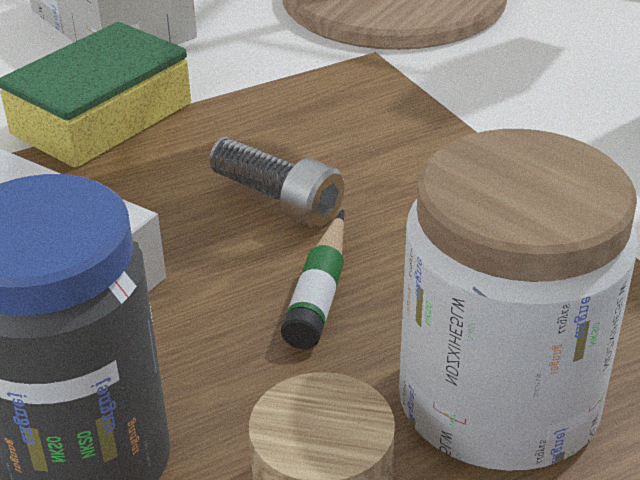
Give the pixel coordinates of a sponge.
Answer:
(95, 92)

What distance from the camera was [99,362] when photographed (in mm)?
338

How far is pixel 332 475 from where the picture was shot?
356 millimetres

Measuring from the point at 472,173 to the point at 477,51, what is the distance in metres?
0.32

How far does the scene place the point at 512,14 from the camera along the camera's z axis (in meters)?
0.71

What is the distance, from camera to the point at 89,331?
329 millimetres

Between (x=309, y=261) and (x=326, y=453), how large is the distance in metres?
0.13

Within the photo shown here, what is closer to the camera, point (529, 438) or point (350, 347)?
point (529, 438)

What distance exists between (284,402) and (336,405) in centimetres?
1.9

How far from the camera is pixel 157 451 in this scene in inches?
15.17

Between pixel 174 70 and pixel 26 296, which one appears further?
pixel 174 70

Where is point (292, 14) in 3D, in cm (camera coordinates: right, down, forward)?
(-1.8, -14.8, 69.8)

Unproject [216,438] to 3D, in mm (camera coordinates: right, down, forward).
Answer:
(-40, 78, 415)

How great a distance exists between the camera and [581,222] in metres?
0.34

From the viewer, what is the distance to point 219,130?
595mm

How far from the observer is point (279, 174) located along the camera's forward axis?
519 millimetres

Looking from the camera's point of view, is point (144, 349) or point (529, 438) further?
point (529, 438)

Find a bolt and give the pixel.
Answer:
(278,179)
